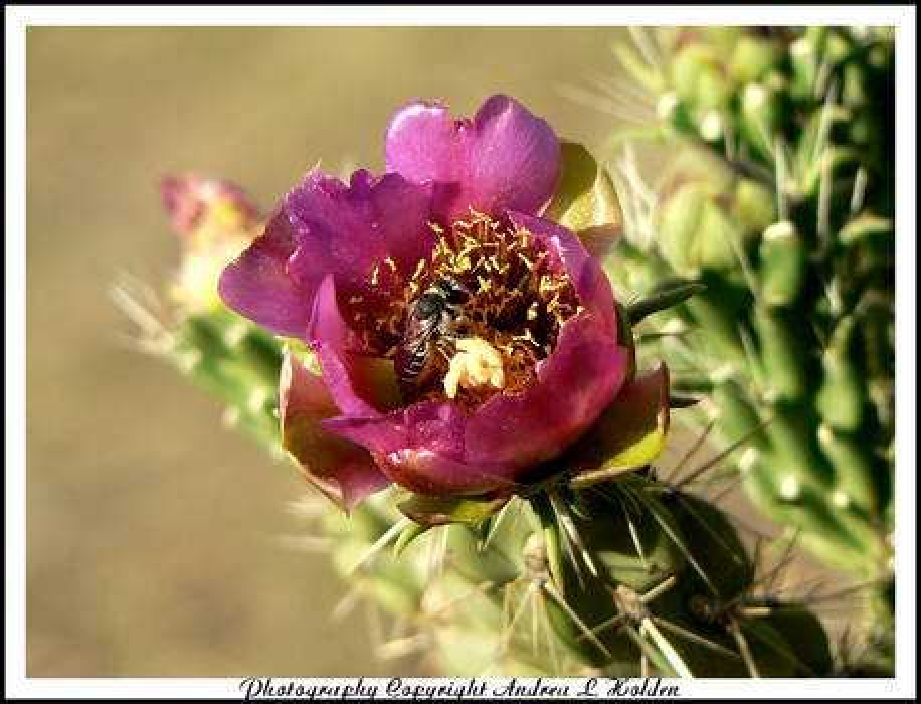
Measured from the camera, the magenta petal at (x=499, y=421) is 18 centimetres away.
